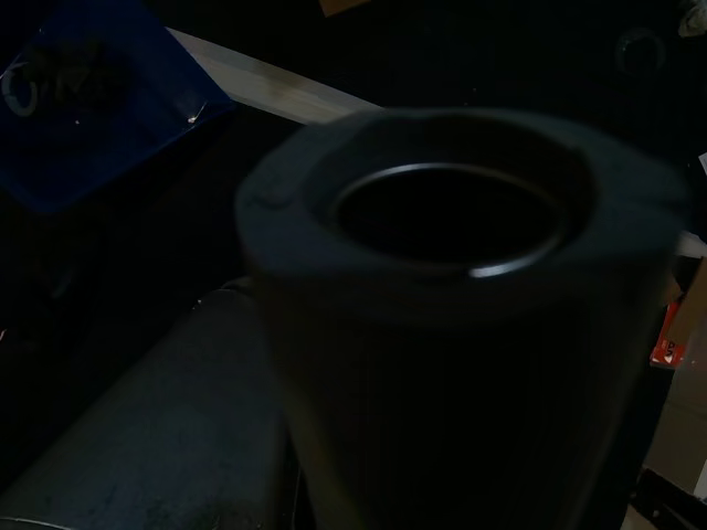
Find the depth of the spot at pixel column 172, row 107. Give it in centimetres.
about 45.2 centimetres
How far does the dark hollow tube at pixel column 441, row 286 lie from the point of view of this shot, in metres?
about 0.054 metres
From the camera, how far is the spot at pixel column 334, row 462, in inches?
about 2.7 inches
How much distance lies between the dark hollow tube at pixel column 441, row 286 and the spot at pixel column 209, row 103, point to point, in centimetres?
about 46.1 centimetres
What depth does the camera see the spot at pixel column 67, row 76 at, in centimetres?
about 39.1 centimetres
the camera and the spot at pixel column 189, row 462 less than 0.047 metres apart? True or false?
false
